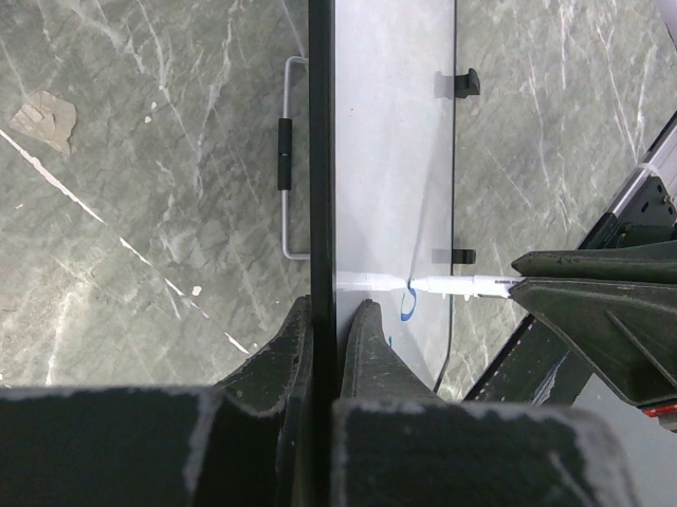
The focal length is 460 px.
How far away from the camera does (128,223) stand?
310mm

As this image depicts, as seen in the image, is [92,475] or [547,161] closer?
[92,475]

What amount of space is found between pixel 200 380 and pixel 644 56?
59.0 centimetres

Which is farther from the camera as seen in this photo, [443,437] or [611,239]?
[611,239]

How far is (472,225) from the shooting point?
1.398 ft

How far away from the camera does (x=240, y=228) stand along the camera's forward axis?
13.40 inches

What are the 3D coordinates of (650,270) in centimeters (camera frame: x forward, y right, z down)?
(18.0, 12.8, 0.7)

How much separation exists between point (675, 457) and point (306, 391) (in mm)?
725

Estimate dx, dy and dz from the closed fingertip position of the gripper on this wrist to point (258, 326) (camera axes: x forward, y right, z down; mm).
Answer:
(201, -61, 37)

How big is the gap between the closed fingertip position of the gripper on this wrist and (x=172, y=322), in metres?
0.213

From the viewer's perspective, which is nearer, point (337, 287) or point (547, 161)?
point (337, 287)

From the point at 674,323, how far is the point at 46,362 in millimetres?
344

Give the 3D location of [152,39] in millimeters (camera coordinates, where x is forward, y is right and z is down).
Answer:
(309, -124, -143)

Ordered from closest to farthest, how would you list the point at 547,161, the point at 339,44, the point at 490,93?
1. the point at 339,44
2. the point at 490,93
3. the point at 547,161

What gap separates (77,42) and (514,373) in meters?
0.458

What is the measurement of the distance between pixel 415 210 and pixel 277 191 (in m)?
0.166

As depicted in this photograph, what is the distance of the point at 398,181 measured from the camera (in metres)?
0.178

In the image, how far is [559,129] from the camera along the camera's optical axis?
1.527ft

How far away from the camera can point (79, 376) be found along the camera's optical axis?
0.304 meters

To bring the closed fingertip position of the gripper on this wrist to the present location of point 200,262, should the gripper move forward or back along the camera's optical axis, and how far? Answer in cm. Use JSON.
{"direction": "forward", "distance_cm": 18.1}

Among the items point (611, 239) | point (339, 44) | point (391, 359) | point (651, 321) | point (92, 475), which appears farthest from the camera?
point (611, 239)

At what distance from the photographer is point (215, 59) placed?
1.070 feet

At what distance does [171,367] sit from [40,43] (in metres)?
0.222

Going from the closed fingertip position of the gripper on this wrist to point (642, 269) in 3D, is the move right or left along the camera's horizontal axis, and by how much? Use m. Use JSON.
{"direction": "right", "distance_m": 0.124}

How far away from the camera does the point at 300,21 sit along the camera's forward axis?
349mm

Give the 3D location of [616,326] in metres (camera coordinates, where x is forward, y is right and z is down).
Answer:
(0.184, 0.116, 0.031)

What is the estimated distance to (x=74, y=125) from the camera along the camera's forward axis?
29.5cm
